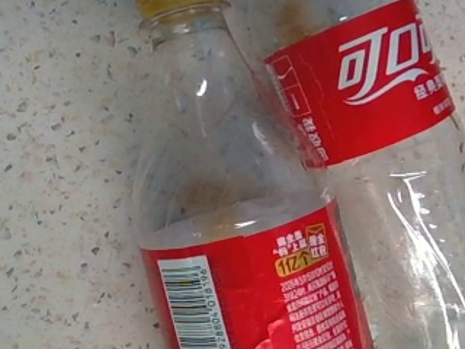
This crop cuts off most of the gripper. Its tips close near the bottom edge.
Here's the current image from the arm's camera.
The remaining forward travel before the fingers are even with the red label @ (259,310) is 5.6 centimetres.
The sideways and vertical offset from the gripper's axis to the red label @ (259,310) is 0.3 centimetres to the left and 4.9 centimetres down.
